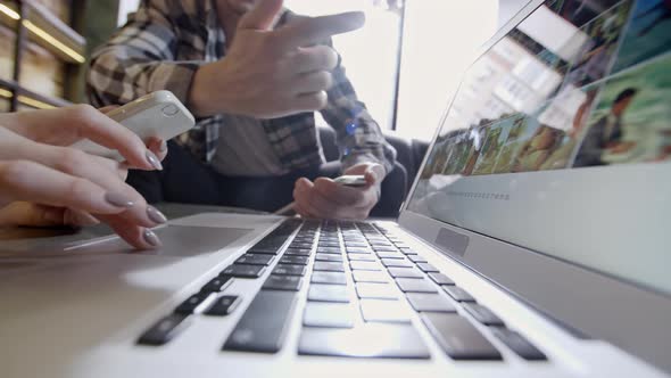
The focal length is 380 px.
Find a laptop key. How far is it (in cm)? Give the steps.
Position in the image: (364, 342)
Opposite edges: (298, 342), (425, 345)
Size in pixels = sqrt((425 - 298)^2 + (345 - 342)^2) = 127 px
Physical size: about 3.0 cm
Distance = focal length * physical size / size in pixels = 380 * 3.0 / 127 = 9.0 cm
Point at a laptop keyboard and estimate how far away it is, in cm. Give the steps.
Position in the image: (346, 301)
Opposite edges: (158, 321), (544, 355)
Size in pixels = sqrt((544 - 158)^2 + (355 - 321)^2) = 387 px
Physical size: about 11.1 cm
Distance = focal length * physical size / size in pixels = 380 * 11.1 / 387 = 10.9 cm
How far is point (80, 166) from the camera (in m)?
0.132
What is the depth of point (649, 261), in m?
0.104
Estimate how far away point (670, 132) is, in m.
0.110
